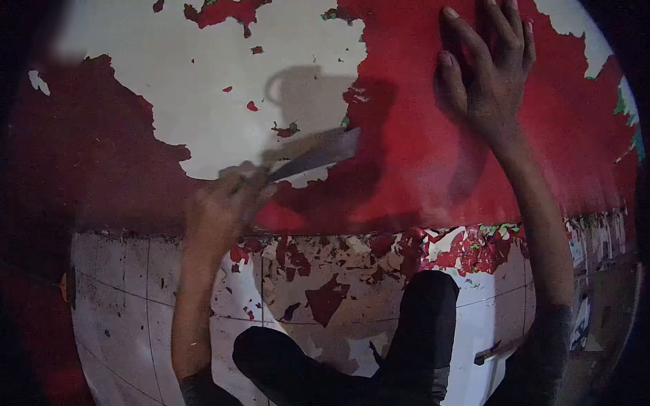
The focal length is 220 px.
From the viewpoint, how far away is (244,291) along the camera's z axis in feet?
2.267

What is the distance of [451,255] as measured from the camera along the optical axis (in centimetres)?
71.0

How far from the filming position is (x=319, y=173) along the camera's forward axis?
0.343 meters

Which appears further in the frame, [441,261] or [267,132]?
[441,261]

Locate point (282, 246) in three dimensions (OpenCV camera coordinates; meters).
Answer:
(-0.149, 0.153, 0.741)

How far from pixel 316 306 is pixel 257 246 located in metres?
0.295

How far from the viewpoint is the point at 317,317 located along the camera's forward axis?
66.1cm

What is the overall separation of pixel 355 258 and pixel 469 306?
0.527m

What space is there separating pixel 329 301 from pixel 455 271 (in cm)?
49.7

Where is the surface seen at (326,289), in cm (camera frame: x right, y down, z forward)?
(0.5, 29.3, 69.4)

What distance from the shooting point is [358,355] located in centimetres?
60.7

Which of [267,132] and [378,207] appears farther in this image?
[378,207]

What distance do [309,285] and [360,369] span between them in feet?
1.209

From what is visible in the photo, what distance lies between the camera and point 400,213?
2.490 feet

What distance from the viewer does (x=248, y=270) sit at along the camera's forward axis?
2.340 feet

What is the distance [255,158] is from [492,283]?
3.229ft

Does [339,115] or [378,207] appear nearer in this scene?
[339,115]

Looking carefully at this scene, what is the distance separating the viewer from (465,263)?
70.6 centimetres

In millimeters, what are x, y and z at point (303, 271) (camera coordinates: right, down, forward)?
(-75, 237, 718)

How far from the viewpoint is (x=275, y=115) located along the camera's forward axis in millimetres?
212

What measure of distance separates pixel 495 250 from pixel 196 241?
3.409ft
